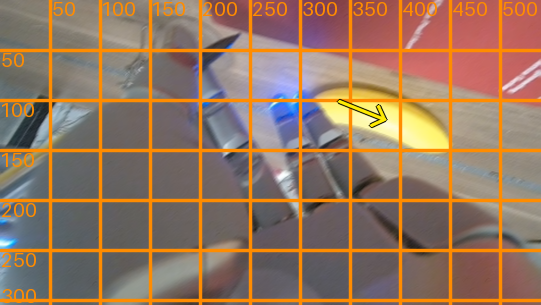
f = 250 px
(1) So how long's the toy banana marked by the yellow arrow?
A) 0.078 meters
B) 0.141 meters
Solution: B
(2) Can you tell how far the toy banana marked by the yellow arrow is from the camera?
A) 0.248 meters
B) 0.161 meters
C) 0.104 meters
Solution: A
